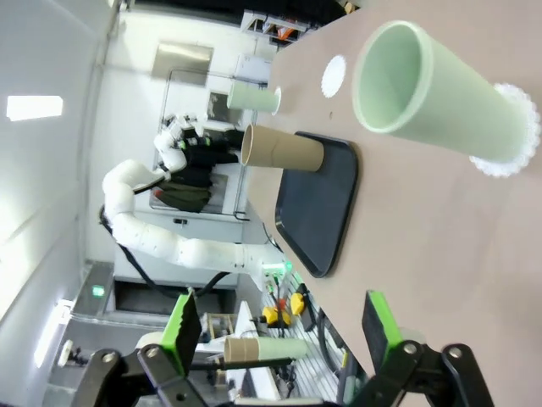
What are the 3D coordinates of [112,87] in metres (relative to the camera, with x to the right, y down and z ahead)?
(-2.201, -1.710, 3.561)

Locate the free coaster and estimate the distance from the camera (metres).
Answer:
[334, 76], 0.607 metres

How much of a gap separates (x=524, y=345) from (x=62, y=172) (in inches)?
149.32

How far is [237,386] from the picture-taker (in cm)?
133.1

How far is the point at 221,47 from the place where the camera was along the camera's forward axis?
3.85 m

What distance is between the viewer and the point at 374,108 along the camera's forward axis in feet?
0.77

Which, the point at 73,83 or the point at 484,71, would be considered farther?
the point at 73,83

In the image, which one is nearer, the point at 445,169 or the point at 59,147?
the point at 445,169

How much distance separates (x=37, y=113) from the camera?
2074 mm

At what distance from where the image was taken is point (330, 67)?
2.059ft

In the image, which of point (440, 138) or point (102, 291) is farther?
point (102, 291)

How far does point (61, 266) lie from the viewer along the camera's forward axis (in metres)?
3.14

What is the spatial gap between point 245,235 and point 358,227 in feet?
13.54

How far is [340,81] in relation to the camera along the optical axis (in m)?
0.58

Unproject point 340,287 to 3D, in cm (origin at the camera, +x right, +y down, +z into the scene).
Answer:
(11.6, 12.8, 50.9)

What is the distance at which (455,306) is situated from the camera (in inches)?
11.28

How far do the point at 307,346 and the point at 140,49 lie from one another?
4185 millimetres

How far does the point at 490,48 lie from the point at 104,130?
442.1cm
